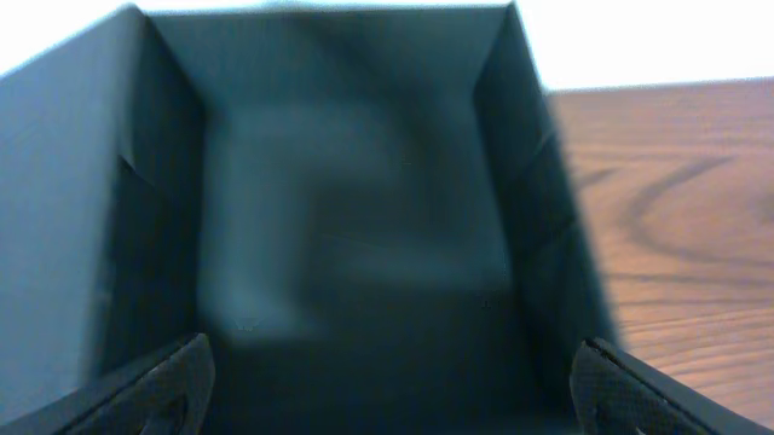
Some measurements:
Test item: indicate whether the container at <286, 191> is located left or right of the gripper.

Left

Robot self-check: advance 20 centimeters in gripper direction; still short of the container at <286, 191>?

No

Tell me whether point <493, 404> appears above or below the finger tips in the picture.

Below

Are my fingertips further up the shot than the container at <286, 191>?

No

